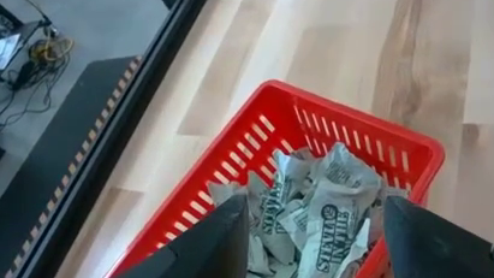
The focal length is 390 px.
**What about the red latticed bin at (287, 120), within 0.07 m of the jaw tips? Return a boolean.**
false

